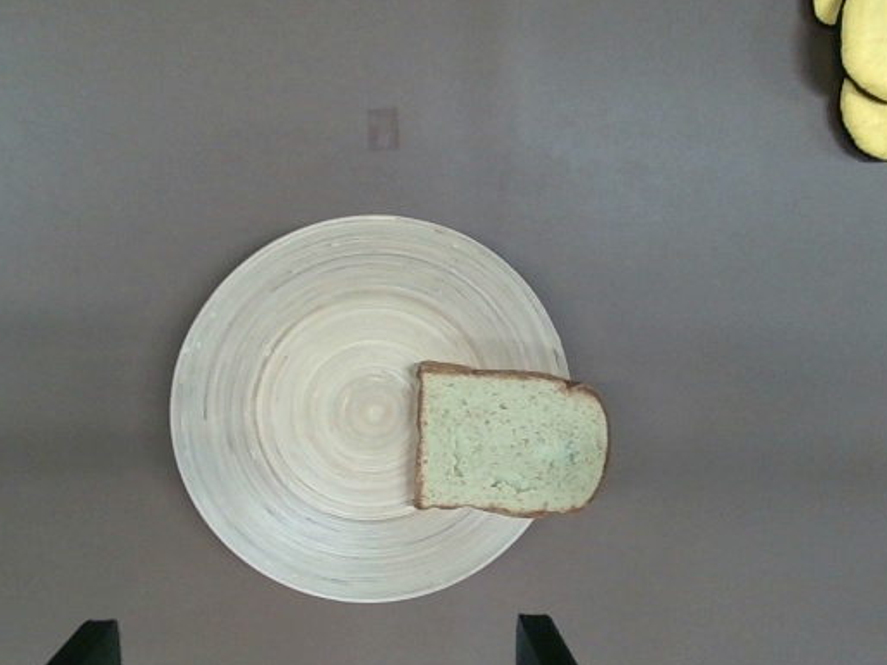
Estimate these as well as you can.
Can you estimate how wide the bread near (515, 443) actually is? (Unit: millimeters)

138

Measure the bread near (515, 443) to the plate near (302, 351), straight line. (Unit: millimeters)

173

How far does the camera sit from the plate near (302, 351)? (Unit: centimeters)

50.8

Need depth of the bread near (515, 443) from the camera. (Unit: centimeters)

49.8

